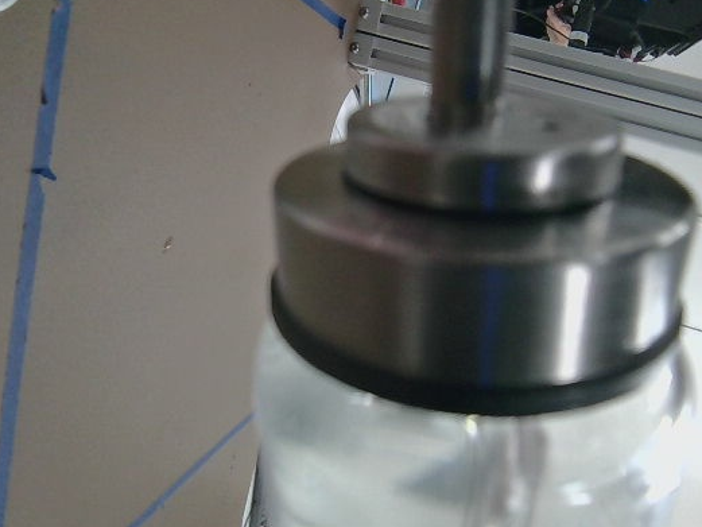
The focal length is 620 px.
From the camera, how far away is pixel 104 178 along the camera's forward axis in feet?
1.023

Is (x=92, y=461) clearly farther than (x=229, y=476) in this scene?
No

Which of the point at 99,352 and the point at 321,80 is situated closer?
the point at 99,352

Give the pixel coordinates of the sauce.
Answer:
(392, 499)

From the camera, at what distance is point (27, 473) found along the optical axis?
32.2 centimetres

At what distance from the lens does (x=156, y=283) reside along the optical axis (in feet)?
1.284

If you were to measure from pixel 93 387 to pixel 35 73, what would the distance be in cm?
18.2

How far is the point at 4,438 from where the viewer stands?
0.975 ft

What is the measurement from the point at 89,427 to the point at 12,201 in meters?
0.162

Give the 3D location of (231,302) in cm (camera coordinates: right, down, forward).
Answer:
(-9.8, 3.2, 51.8)

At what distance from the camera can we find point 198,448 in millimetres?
545

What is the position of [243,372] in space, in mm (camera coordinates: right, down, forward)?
(-103, 105, 602)

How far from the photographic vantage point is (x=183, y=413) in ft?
1.620

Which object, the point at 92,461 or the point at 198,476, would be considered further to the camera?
the point at 198,476

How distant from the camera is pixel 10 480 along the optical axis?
31.1 centimetres

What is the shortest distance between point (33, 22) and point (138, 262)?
5.97 inches

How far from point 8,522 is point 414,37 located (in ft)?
1.601

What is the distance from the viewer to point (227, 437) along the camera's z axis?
61.5cm
